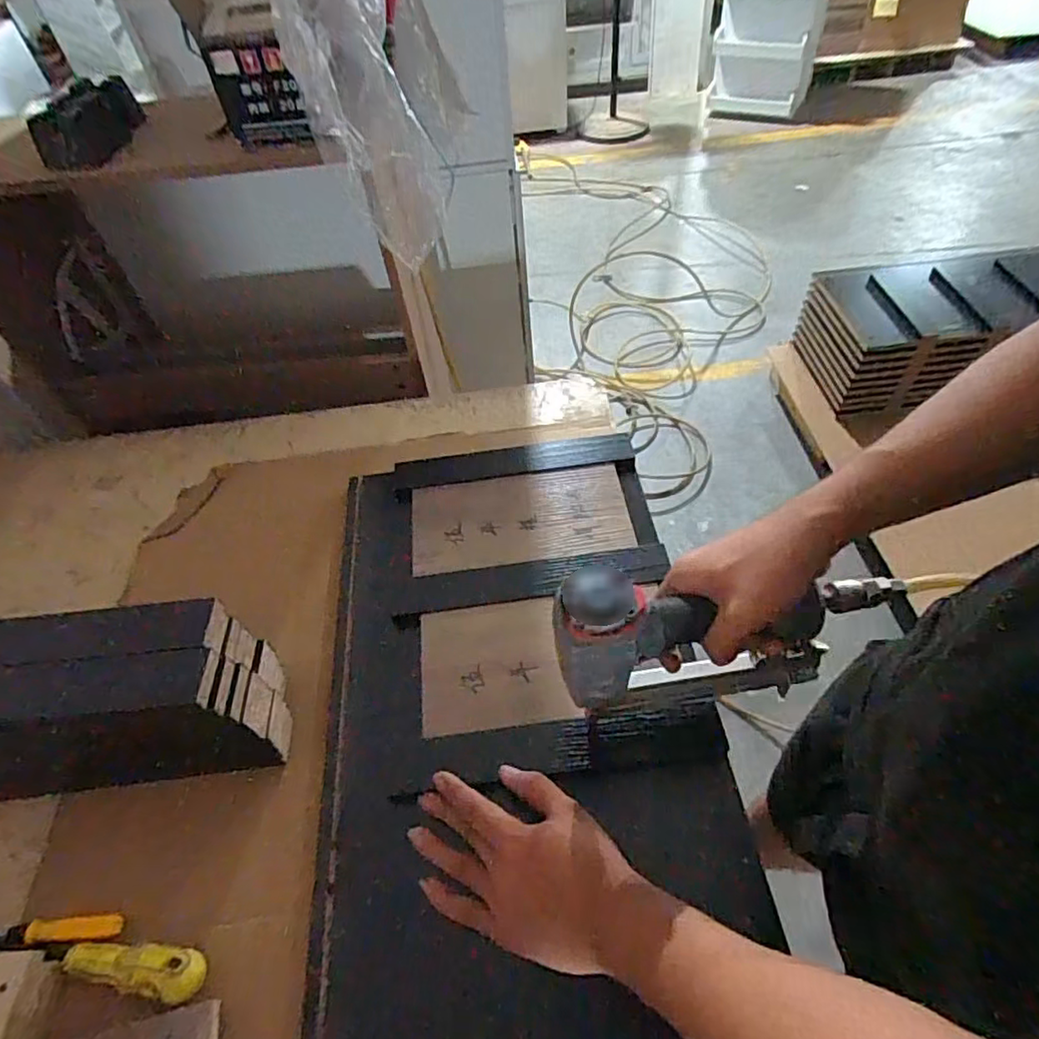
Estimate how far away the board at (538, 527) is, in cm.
71.8
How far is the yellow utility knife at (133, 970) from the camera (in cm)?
48.1
